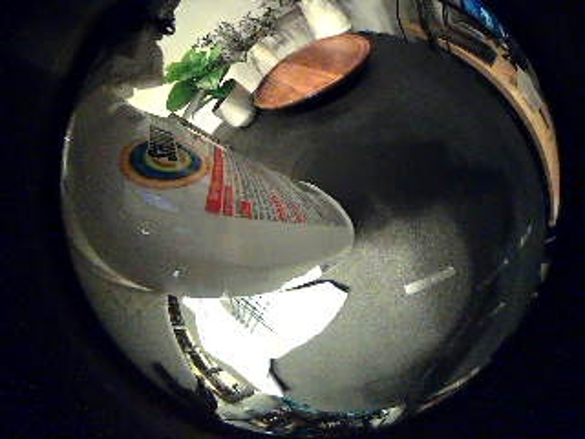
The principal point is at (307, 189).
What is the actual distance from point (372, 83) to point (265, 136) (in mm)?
212

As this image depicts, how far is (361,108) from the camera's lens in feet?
0.559

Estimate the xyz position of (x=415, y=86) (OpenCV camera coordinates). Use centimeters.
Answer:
(15.4, -14.5, 13.9)

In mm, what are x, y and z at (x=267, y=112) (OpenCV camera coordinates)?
(-99, -167, 282)

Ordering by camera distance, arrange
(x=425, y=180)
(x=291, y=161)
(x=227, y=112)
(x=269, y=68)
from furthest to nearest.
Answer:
(x=269, y=68) > (x=227, y=112) > (x=291, y=161) > (x=425, y=180)

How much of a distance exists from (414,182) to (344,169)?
0.076m

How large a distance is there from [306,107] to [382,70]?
6.11 inches

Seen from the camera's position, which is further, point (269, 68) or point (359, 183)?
point (269, 68)

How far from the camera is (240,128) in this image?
32.5 centimetres

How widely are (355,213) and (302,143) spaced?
12.5 centimetres

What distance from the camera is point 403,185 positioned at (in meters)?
0.121

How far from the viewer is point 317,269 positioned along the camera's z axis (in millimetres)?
73

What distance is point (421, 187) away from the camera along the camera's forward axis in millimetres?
111

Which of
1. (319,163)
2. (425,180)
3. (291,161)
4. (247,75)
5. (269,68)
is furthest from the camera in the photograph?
(247,75)

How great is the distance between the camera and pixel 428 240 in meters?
0.095

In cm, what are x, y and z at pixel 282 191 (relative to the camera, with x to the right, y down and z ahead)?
(-1.5, 0.3, 6.8)

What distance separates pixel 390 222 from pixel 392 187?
0.113ft

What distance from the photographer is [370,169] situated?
0.142 m

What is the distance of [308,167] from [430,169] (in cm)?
14.4

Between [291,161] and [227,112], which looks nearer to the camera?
[291,161]

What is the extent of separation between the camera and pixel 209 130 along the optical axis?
1.519 ft

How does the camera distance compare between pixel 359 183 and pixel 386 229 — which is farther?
pixel 359 183

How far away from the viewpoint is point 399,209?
0.382 ft
